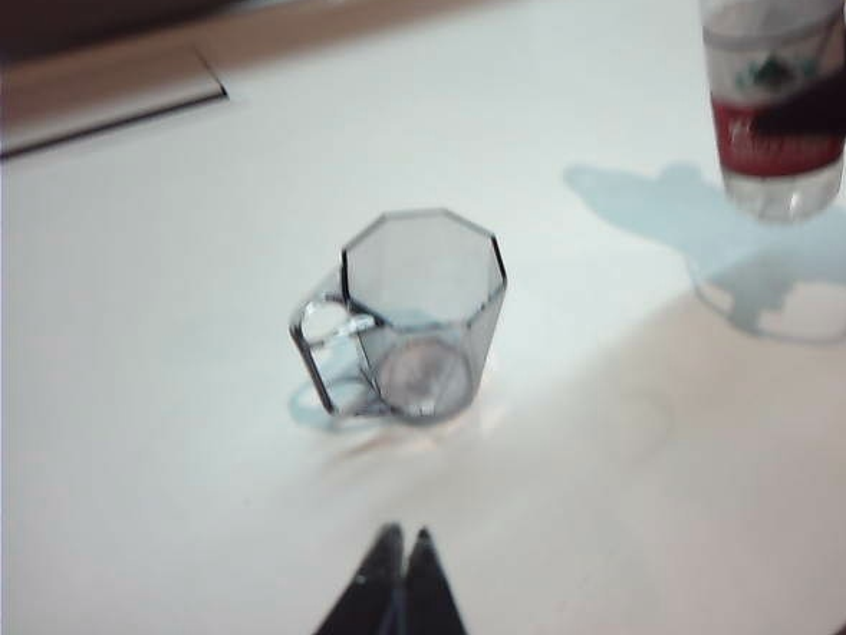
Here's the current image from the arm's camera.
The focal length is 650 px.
### In which lateral direction, left or right, does the bottle at x=773, y=91 sit relative to the gripper?
Pretty sure it's right.

### how far ahead of the gripper tips is the bottle at x=773, y=91 along its axis
I need it in metres. No need to be exact.
Roughly 0.28 meters.

### Along the tool's pointing axis, how far past the tip is the mug at x=421, y=313? I need it in metres. No need to be exact.
About 0.27 meters.

